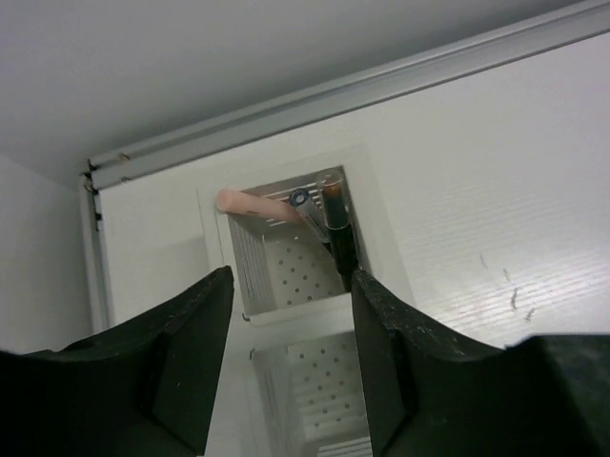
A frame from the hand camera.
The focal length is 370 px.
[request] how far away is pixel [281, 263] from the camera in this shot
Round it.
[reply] 32 cm
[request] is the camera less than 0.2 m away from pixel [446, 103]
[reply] Nope
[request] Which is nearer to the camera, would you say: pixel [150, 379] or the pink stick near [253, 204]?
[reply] Pixel [150, 379]
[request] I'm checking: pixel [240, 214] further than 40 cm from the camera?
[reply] Nope
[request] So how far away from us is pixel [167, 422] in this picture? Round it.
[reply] 8 cm
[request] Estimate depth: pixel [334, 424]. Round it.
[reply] 28 cm
